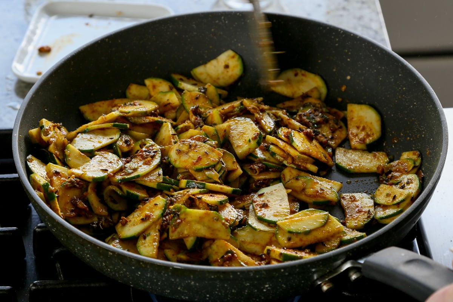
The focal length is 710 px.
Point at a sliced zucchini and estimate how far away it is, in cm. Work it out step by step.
Location: (310, 236)
Endpoints: (278, 241), (343, 227)
Apparent size = √((343 − 278)² + (241 − 227)²) = 66 px
True size ≈ 5.0 cm
Depth = focal length × true size ÷ apparent size = 710 × 5.0 ÷ 66 = 53.8 cm
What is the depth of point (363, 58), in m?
0.646
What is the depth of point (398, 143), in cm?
62.6
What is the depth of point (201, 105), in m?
0.649
